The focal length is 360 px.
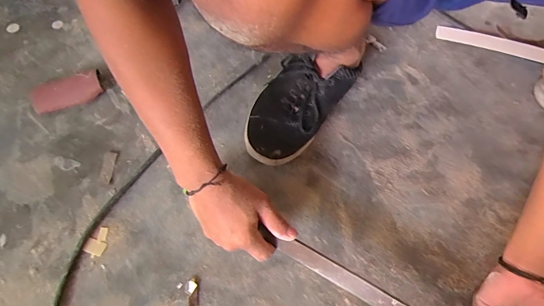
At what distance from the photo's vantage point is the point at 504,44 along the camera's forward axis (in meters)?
0.637

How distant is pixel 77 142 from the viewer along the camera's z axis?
0.533 m

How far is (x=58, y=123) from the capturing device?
0.555 m

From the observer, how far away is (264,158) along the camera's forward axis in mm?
501

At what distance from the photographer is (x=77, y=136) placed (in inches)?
21.30

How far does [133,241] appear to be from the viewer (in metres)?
0.472

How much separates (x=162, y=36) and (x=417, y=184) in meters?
0.394

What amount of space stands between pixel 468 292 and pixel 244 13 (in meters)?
0.440

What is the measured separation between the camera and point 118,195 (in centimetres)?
49.7

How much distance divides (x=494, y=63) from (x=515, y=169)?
0.692ft

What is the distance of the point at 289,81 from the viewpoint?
1.729 feet

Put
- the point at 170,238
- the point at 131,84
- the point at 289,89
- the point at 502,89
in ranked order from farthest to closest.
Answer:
the point at 502,89, the point at 289,89, the point at 170,238, the point at 131,84

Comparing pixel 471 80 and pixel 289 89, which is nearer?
pixel 289 89

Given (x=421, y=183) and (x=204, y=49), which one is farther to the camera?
(x=204, y=49)

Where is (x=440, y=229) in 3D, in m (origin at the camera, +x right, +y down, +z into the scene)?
(0.230, 0.104, 0.485)

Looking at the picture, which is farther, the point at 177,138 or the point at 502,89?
the point at 502,89

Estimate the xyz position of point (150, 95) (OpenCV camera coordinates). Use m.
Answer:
(-0.120, -0.057, 0.350)

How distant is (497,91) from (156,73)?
21.94 inches

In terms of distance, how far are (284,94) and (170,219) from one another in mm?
240

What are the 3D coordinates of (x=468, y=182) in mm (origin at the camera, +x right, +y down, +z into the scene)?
(286, 43, 518)

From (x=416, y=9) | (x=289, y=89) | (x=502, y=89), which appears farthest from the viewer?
(x=502, y=89)

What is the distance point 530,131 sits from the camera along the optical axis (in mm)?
560

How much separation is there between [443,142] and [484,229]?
0.137 metres
